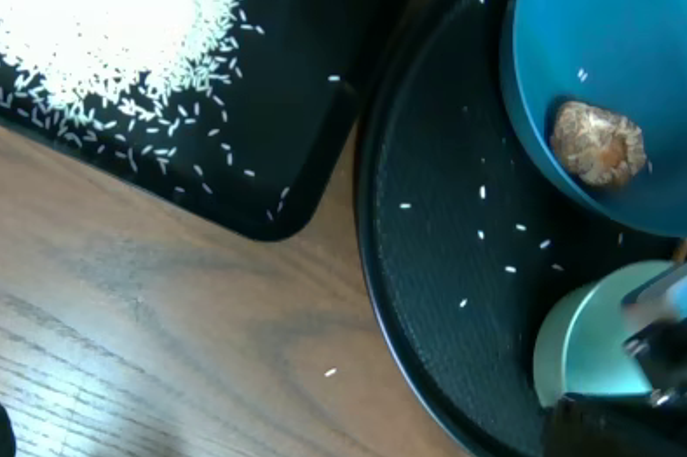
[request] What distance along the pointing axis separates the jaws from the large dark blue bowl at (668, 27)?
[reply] Around 29.8 cm to go.
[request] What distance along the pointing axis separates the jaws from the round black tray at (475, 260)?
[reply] Around 21.9 cm to go.
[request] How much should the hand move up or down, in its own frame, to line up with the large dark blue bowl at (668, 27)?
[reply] Shift 3.1 cm up.
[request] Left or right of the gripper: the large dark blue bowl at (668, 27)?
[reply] That's right.
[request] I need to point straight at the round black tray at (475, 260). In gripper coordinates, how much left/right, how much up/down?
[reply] You'd move 11.4 cm right and 9.1 cm down.
